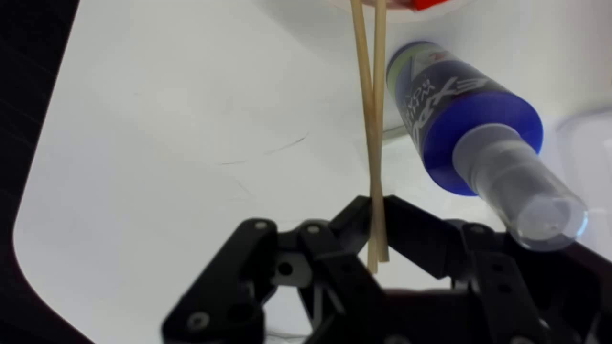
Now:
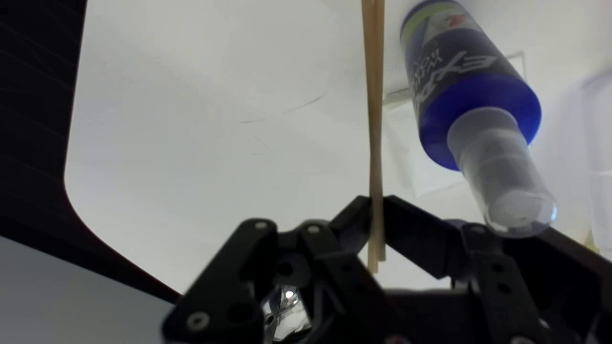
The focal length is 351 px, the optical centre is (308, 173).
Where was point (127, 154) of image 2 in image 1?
[93, 198]
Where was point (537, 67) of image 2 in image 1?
hidden
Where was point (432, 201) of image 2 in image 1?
hidden
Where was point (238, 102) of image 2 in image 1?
[220, 141]
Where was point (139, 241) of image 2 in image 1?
[94, 304]
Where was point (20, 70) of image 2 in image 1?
out of view
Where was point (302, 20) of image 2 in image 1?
[290, 59]
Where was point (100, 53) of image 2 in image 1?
[76, 88]
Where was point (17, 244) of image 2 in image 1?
out of view
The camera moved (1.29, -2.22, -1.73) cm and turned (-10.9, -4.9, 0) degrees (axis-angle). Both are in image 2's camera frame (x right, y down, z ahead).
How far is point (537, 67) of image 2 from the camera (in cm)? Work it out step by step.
In image 1: hidden, so can't triangulate
Depth by eye ≈ 27.3 cm
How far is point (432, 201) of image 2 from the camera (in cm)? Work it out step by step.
In image 1: hidden, so can't triangulate
Depth by eye ≈ 38.3 cm
